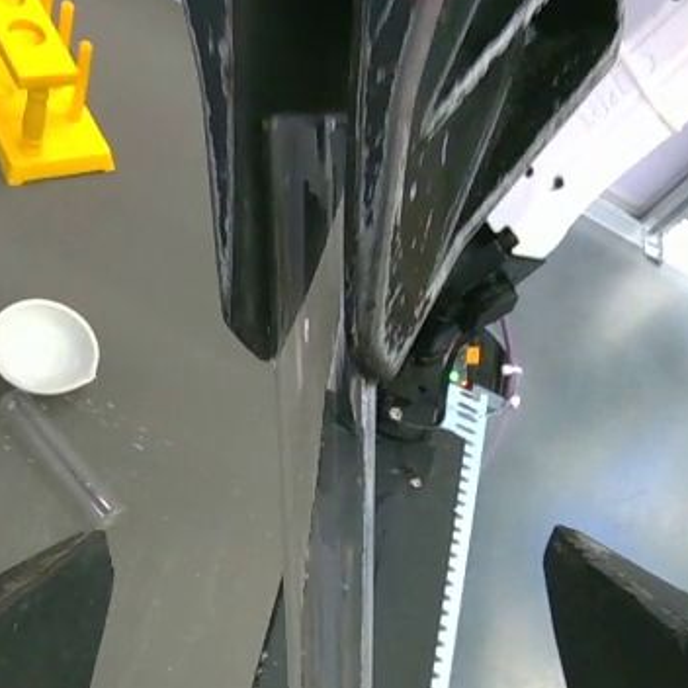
> To tow the yellow rack at (24, 85) toward the nearer side edge of the picture, do you pull it left?
yes
> Within the frame, could more equal-width items be lined up side by side to the right of the yellow rack at (24, 85) than to its left?
yes
